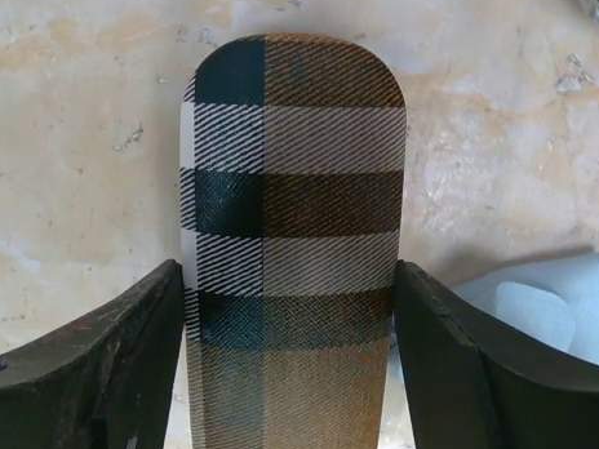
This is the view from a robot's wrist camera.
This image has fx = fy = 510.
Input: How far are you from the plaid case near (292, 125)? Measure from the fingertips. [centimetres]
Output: 5 centimeters
